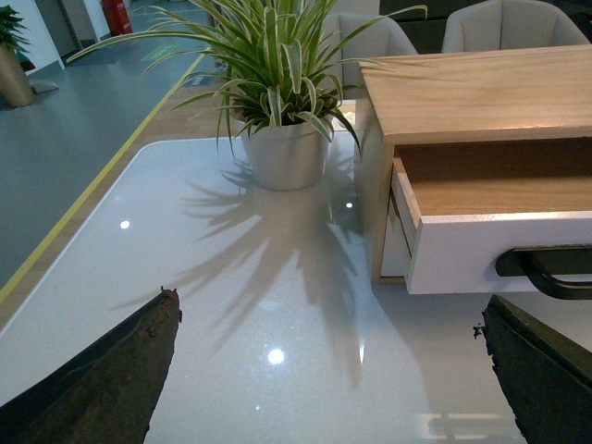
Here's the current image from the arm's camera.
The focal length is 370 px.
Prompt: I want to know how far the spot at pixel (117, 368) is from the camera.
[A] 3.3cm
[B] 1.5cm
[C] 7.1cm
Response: [C] 7.1cm

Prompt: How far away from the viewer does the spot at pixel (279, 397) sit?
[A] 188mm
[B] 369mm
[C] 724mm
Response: [B] 369mm

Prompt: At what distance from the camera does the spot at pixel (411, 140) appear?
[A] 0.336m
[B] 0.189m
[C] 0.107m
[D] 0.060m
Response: [A] 0.336m

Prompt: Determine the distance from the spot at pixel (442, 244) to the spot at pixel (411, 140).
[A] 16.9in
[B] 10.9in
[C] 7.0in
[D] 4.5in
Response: [D] 4.5in

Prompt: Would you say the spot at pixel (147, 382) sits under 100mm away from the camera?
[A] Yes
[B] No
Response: [A] Yes

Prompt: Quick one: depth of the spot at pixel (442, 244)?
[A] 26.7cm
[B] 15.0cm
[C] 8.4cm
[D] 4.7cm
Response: [A] 26.7cm

